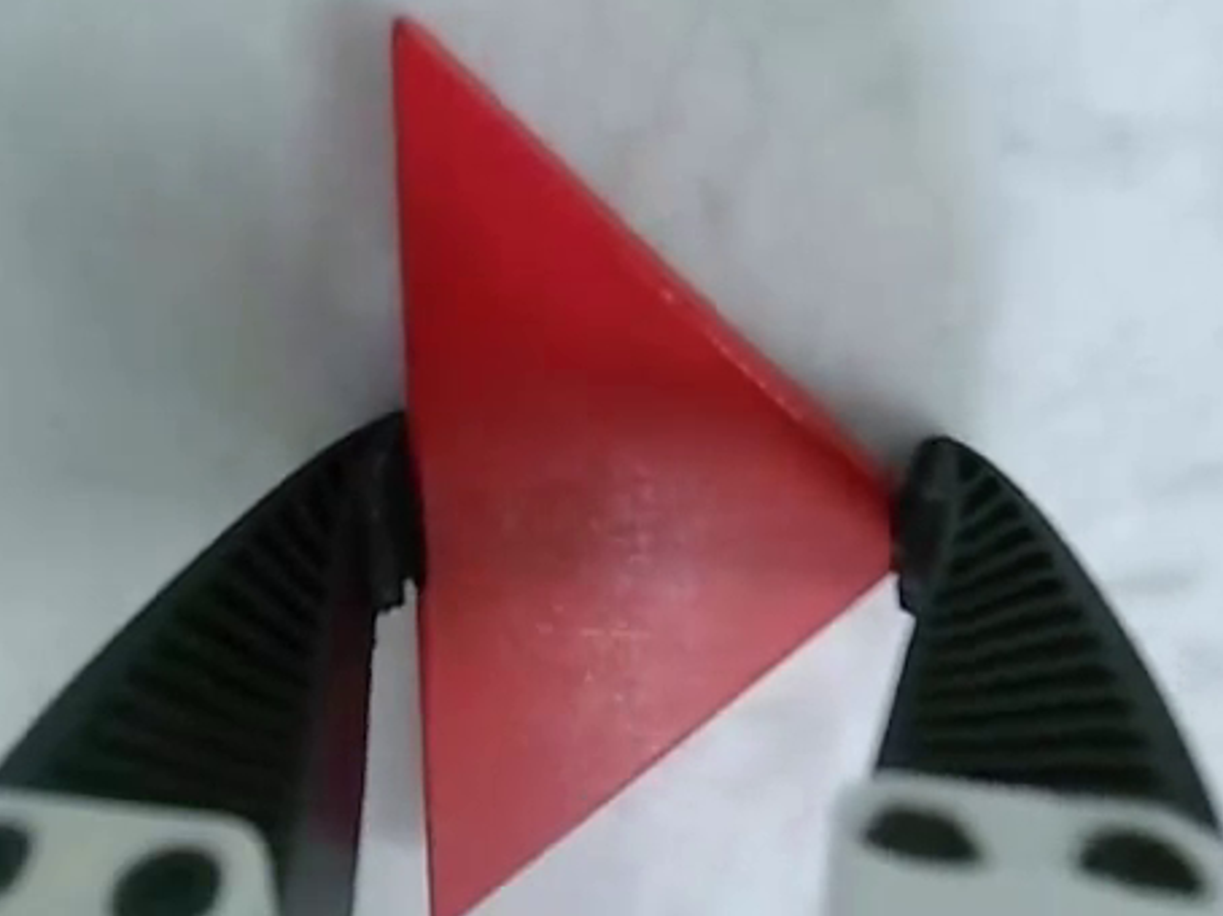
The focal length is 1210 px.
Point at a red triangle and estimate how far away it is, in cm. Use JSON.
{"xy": [647, 518], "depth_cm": 12.2}
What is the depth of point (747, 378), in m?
0.118
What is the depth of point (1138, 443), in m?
0.125
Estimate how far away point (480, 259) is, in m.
0.114
